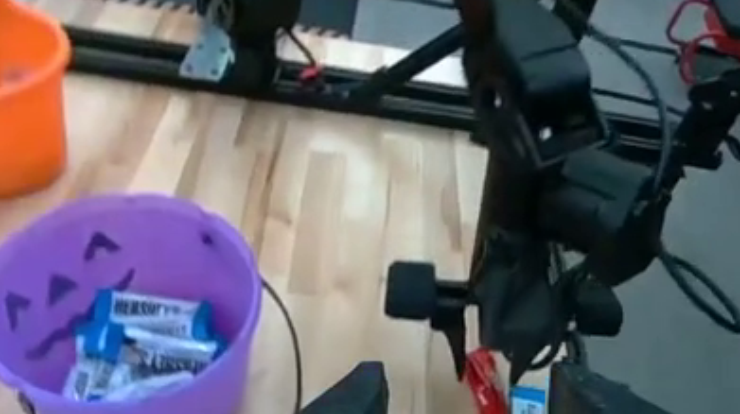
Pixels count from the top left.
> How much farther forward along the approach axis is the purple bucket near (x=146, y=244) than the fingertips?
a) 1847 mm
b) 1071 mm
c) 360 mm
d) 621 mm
c
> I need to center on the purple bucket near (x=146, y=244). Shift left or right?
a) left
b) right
a
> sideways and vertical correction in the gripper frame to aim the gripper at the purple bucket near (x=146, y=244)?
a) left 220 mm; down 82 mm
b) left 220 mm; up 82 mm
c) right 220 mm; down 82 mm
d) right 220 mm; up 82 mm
a
